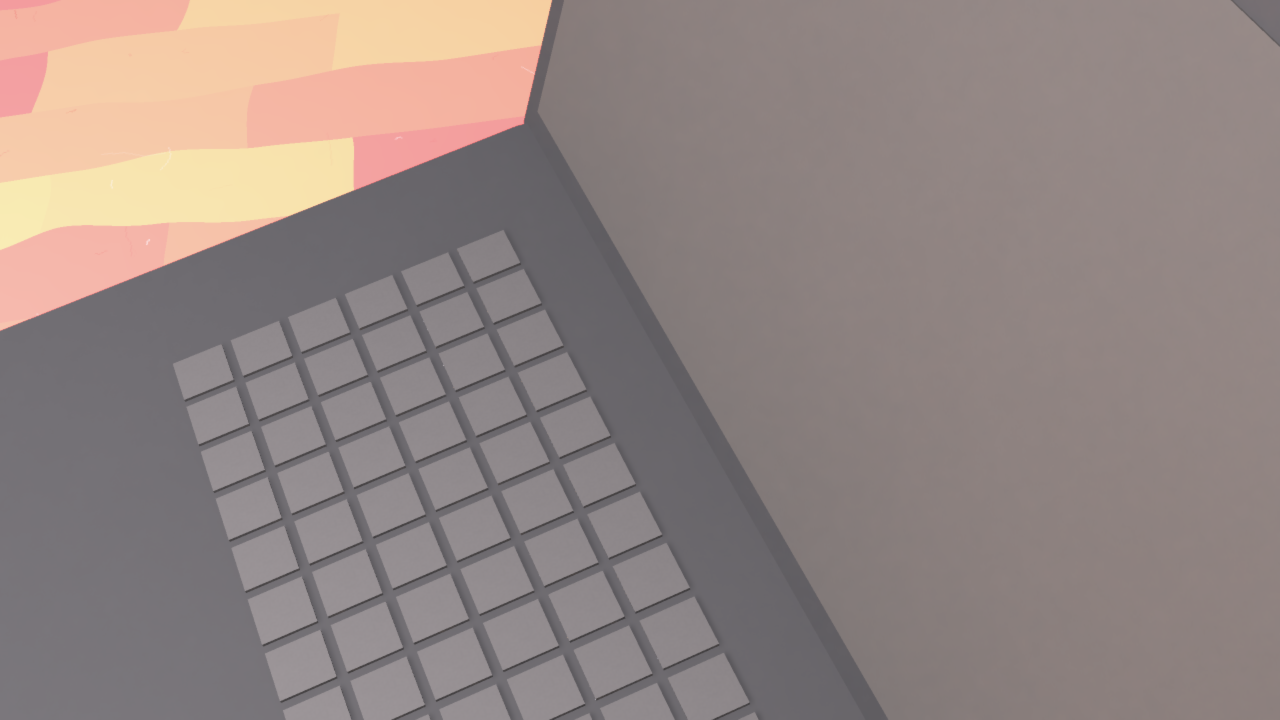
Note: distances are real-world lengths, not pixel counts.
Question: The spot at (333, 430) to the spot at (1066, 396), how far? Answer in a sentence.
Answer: The actual distance between the spot at (333, 430) and the spot at (1066, 396) is close to 24.2 cm.

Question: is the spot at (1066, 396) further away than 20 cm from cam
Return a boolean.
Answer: True

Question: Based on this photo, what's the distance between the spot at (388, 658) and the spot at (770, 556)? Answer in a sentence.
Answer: In the real scene, the spot at (388, 658) and the spot at (770, 556) are separated by 10.6 cm, point to point.

